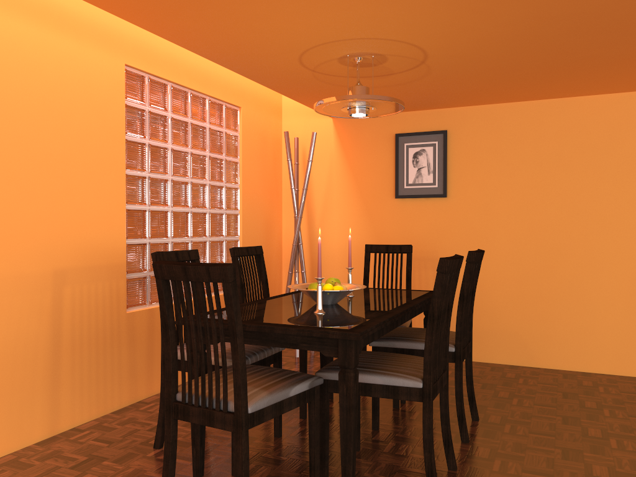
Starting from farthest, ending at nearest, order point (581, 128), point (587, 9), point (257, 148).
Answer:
point (257, 148), point (581, 128), point (587, 9)

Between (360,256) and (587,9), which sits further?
(360,256)

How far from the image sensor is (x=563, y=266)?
347 cm

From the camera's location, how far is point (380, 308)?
2198 mm

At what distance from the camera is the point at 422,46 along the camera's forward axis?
8.12ft

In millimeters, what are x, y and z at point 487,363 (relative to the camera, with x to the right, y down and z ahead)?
(1126, 828, 3664)

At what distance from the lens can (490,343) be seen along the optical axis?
3.66 meters

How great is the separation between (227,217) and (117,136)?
3.51 feet

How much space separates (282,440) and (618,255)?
234 centimetres

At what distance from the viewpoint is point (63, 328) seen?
242 centimetres

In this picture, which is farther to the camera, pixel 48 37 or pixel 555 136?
pixel 555 136

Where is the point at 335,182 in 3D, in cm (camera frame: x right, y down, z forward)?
(13, -42, 409)

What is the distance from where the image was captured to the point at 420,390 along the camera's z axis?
180 centimetres

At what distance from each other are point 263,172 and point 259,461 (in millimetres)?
2331

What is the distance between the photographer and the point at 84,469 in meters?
2.05

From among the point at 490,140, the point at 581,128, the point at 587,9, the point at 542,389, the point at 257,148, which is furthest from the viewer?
the point at 257,148

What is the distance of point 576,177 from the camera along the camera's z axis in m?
3.43

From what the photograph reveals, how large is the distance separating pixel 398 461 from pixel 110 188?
5.89 feet

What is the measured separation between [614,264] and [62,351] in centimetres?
309

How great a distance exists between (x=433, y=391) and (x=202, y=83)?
2352mm

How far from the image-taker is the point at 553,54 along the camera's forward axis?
2.60 meters

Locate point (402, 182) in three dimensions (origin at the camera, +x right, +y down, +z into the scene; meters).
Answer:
(0.59, -0.39, 3.87)

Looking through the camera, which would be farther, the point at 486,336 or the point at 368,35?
the point at 486,336
